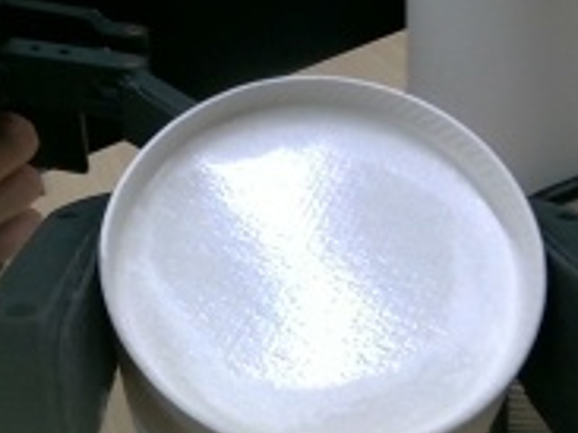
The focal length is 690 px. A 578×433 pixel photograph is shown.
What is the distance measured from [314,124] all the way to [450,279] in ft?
0.090

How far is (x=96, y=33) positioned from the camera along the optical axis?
0.745ft

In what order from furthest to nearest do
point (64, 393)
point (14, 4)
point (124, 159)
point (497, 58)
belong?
point (124, 159) → point (14, 4) → point (497, 58) → point (64, 393)

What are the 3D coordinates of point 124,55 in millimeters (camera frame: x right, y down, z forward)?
(-53, -52, 219)

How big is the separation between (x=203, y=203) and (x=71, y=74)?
14.4 centimetres

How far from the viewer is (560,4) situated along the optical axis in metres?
0.177

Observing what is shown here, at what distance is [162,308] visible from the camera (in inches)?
3.12

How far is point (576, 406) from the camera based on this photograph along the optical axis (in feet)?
0.272

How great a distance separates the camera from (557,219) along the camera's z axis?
9.6 cm

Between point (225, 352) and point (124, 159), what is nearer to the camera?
point (225, 352)

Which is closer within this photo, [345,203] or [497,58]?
[345,203]

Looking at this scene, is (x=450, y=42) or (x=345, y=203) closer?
(x=345, y=203)

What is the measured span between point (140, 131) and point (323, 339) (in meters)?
0.148

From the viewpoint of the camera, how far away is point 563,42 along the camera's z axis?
0.598 feet

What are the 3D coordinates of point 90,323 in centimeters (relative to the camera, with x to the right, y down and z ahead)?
(-2.3, 1.2, 7.8)

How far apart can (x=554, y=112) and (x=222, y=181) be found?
133 mm

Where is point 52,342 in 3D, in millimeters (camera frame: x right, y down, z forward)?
(-24, 13, 67)

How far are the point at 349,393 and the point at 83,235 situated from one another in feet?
0.124

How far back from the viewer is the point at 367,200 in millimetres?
88

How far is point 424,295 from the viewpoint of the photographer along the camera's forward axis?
3.21 inches

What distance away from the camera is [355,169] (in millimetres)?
90

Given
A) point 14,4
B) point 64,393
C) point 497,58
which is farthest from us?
point 14,4

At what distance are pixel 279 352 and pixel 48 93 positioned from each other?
0.167m
